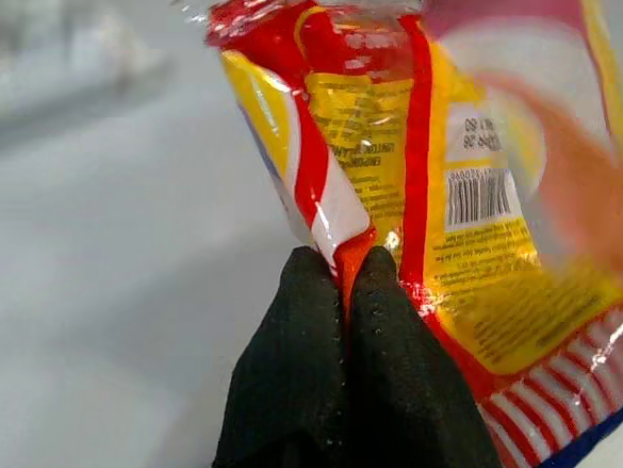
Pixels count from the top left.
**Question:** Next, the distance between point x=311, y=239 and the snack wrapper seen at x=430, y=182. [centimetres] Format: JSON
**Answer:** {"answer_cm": 5.1}

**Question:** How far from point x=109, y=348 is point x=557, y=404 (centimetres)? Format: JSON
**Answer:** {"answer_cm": 12.6}

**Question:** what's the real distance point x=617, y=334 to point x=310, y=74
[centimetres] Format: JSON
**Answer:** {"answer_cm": 10.3}

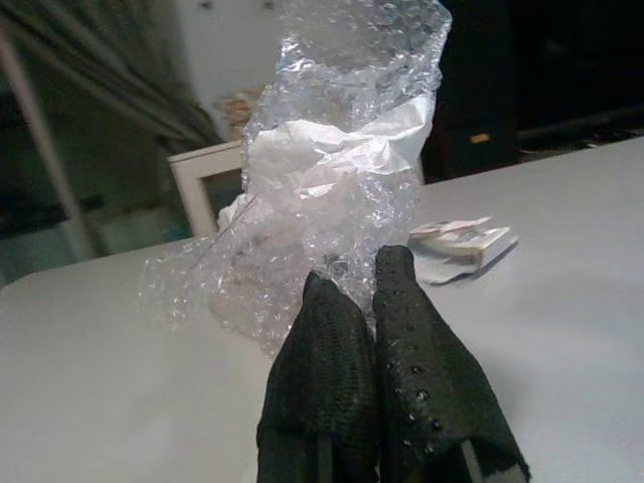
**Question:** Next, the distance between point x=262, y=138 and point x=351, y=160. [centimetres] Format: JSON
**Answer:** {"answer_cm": 3.3}

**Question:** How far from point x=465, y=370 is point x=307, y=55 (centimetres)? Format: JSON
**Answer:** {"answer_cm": 11.2}

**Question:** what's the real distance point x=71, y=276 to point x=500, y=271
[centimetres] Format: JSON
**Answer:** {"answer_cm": 72.0}

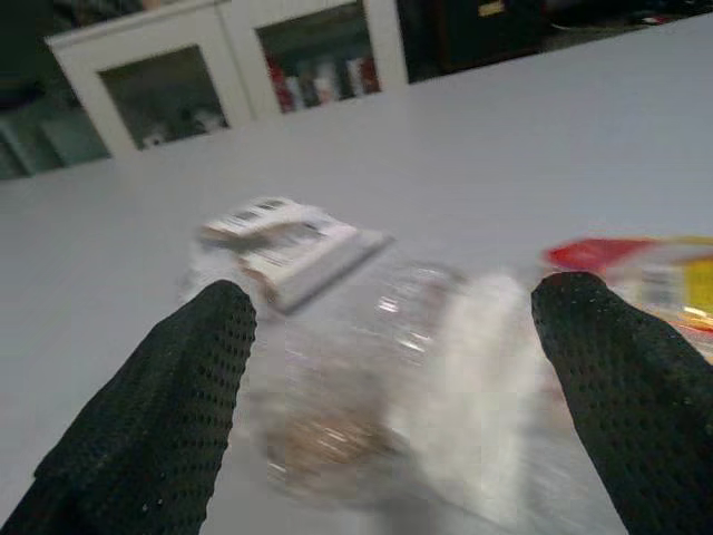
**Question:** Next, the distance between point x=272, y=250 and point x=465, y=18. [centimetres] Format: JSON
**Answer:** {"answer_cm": 88.2}

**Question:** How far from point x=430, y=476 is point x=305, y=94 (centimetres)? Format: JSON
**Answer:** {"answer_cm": 101.1}

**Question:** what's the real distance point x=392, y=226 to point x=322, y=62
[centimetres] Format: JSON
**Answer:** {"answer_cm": 79.6}

